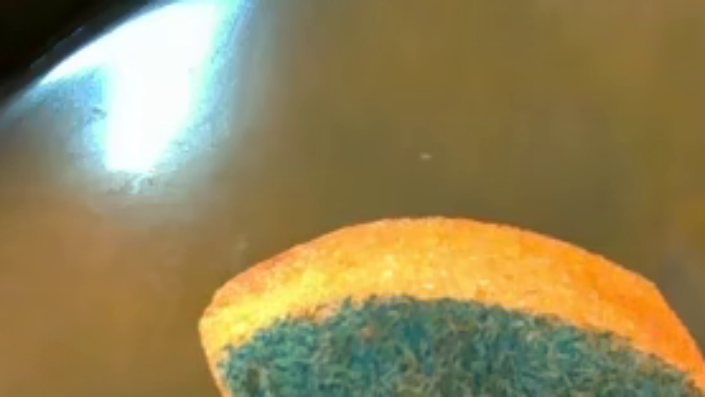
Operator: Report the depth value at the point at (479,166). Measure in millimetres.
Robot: About 143 millimetres.
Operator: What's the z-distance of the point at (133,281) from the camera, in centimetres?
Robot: About 13.6 centimetres.
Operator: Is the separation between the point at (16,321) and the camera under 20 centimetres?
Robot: Yes.
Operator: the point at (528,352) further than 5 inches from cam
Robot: No.
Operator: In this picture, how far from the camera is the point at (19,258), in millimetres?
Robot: About 135 millimetres.
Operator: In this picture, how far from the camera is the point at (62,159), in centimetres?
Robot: About 13.8 centimetres.
